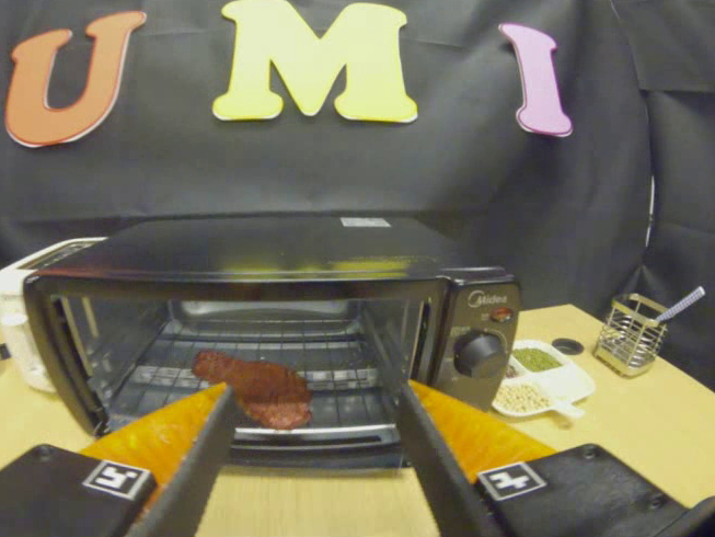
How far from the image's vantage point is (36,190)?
408 mm

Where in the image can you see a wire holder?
(629, 332)

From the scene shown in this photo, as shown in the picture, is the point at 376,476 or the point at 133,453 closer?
the point at 133,453

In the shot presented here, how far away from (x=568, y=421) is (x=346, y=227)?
352 millimetres

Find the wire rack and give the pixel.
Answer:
[343,376]

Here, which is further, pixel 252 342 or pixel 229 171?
pixel 229 171

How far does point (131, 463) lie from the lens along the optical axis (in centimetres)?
7.0

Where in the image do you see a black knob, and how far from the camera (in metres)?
(480, 354), 0.210 metres

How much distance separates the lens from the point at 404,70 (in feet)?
1.723

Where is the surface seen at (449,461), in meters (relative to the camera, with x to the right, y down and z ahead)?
(0.029, 0.066, 0.087)

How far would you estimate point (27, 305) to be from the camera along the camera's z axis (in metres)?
0.152

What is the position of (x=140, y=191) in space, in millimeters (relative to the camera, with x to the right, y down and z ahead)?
(-341, -139, 470)

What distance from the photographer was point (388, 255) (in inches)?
9.45

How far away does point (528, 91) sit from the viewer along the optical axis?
1.813 ft

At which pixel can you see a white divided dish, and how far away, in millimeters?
[543, 380], 362 millimeters

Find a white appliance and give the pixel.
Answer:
(19, 301)

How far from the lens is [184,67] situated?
1.442 ft

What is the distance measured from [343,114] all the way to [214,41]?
0.919 ft

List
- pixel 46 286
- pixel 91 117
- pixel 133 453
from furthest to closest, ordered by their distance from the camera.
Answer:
1. pixel 91 117
2. pixel 46 286
3. pixel 133 453

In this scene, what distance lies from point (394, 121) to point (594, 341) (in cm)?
53.5

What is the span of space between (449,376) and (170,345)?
11.54 inches

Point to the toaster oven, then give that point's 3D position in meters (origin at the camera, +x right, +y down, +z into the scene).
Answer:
(280, 323), at (-0.093, 0.078, 0.420)

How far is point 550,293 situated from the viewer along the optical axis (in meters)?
0.696
